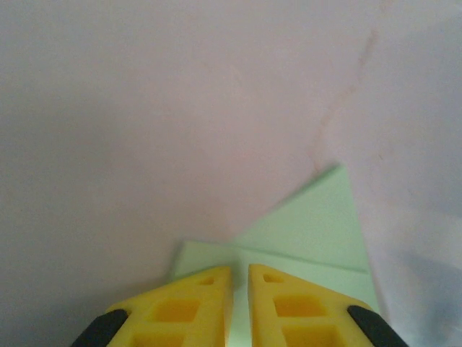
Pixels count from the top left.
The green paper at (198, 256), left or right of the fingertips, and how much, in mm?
12 millimetres to the left
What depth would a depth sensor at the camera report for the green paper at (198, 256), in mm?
88 millimetres
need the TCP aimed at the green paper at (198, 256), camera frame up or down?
up
